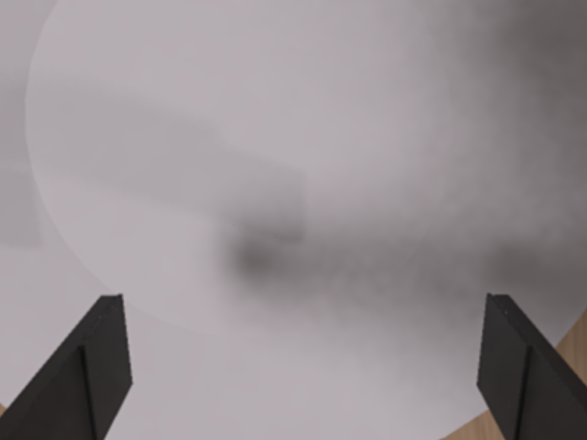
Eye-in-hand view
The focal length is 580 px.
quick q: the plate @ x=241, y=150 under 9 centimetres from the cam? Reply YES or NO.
NO.
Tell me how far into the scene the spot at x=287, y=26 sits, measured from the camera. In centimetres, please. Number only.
14.4
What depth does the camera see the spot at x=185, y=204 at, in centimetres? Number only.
15.8
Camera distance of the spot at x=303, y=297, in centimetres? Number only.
16.6
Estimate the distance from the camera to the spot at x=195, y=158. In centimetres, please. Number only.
15.4
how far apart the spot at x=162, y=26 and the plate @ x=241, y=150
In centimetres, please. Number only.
3.6
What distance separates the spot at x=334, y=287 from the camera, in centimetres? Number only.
16.4
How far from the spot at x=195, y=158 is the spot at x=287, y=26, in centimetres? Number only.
4.1
